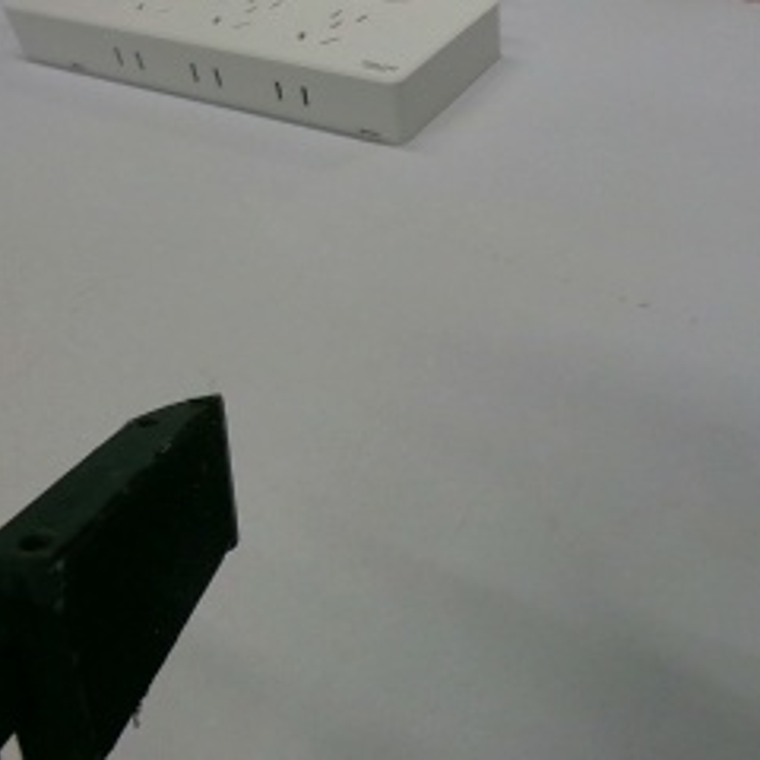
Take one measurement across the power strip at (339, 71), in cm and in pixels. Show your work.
Real span ≈ 18.6 cm
Endpoints: (77, 71), (482, 71)
Span in pixels = 482 − 77 = 405 px
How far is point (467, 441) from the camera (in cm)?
16.4
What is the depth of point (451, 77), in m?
0.272
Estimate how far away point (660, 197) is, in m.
0.229
